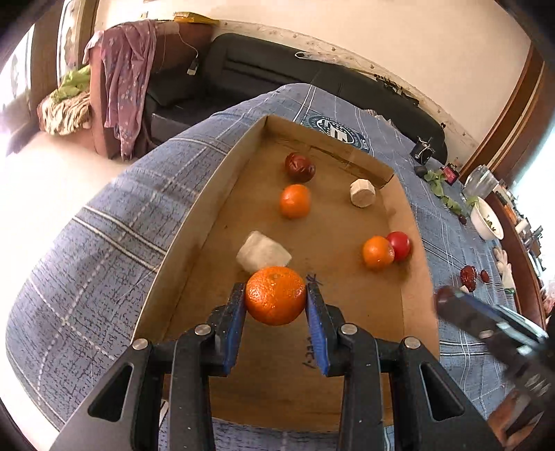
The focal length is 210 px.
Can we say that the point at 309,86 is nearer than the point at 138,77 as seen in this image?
Yes

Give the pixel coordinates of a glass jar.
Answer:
(480, 180)

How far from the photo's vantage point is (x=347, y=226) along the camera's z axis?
212mm

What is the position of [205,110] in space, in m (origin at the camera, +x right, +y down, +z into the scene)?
(-0.405, -0.700, 1.026)

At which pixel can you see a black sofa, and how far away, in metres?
(277, 72), 1.065 metres

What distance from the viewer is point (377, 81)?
1.020 m

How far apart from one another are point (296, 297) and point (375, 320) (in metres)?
0.103

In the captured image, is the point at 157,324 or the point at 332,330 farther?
the point at 157,324

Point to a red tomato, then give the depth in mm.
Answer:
(399,244), 193 mm

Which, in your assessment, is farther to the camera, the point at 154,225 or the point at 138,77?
the point at 138,77

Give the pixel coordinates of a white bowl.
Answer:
(486, 221)

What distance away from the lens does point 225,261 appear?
151mm

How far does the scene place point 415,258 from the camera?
187mm

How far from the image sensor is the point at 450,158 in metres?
1.177

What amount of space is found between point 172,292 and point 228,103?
1.358 m

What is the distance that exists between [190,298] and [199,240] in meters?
0.041

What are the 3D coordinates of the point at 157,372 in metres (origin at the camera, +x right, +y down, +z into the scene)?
(-0.042, 0.050, 0.056)

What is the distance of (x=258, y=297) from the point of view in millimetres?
99

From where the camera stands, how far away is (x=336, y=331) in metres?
0.072

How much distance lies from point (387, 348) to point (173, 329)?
4.58 inches

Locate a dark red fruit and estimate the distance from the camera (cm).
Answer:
(300,167), 21.2 cm

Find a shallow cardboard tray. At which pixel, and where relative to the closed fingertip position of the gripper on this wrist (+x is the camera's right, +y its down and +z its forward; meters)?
(193, 221), offset (-0.053, -0.042, 0.000)

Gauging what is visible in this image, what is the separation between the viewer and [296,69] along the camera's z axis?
3.397 ft
